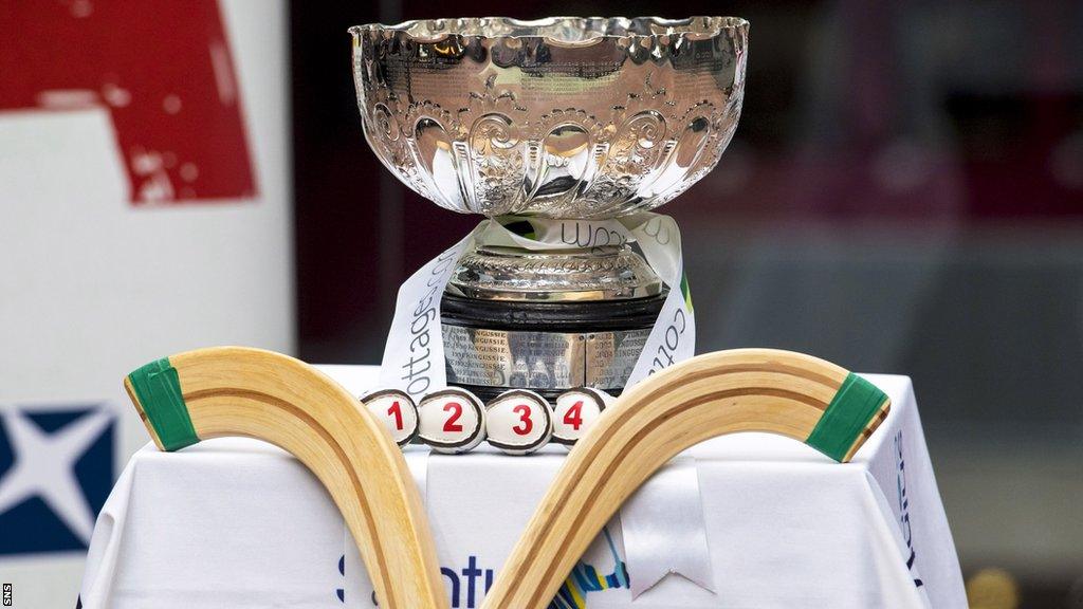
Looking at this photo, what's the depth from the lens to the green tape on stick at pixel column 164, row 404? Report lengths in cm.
~182.3 cm
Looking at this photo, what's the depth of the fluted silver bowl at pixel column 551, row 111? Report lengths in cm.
~187.1 cm
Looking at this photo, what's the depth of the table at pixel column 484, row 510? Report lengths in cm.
~180.7 cm
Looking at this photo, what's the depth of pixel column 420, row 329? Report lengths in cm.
~203.0 cm
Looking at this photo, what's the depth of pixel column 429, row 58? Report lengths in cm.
~189.8 cm
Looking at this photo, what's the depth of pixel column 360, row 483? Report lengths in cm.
~177.2 cm
